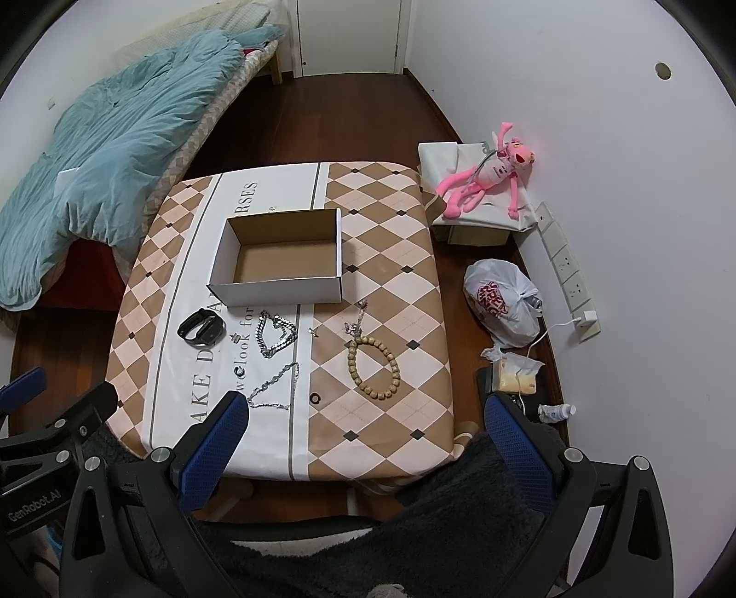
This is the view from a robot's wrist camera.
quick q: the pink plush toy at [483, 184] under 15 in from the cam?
no

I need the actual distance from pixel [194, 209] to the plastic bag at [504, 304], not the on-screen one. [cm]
79.4 cm

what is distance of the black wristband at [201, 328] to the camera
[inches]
13.7 in

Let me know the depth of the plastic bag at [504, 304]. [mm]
713 mm

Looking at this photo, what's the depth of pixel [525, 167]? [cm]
73.2 cm

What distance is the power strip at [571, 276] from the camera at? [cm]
65.3 cm

